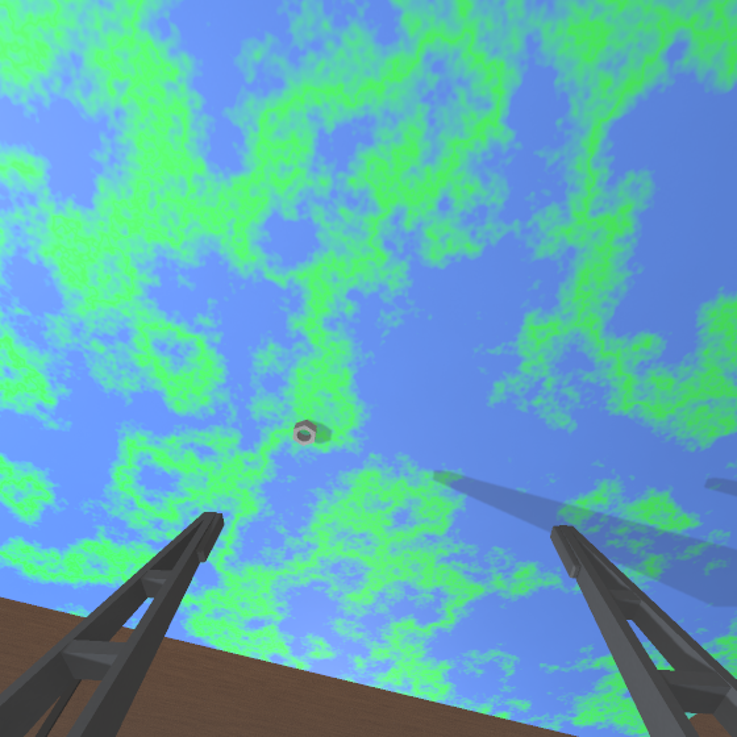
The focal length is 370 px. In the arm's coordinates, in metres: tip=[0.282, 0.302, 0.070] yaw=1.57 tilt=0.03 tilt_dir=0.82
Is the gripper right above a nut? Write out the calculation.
Nut: pixel (303, 437)
Where the gripper would land: (382, 421)
Error right in the image ~ -0.036 m
Error up in the image ~ -0.008 m
Image right, in the arm's axes = (cos(yaw), sin(yaw)) = (cos(1.57), sin(1.57)) = (0.001, 1.000)
Image up, in the arm's axes = (-sin(yaw), cos(yaw)) = (-1.000, 0.001)
Move = error right * image right + error up * image up = -0.036 * (0.001, 1.000) + (-0.008) * (-1.000, 0.001) = (0.008, -0.036) m
Goal = tip + move = (0.282, 0.302) + (0.008, -0.036) = (0.290, 0.266) m
Distance to move = sqrt(0.008**2 + (-0.036)**2) = 0.037 m
Lined up (within 0.02 m)? 0.037 >= 0.02, so no
